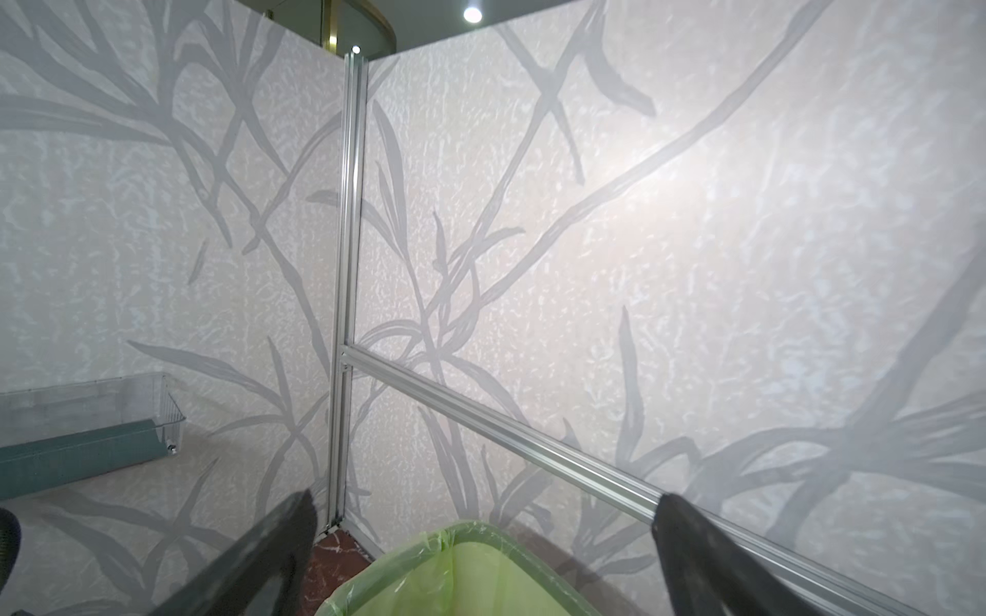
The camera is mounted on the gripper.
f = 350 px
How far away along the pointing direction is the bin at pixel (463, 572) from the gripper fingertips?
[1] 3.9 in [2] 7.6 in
2
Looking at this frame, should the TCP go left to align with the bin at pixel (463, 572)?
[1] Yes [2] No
1
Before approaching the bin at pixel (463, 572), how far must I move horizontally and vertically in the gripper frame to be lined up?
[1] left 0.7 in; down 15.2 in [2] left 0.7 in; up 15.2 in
1
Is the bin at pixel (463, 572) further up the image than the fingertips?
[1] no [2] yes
1
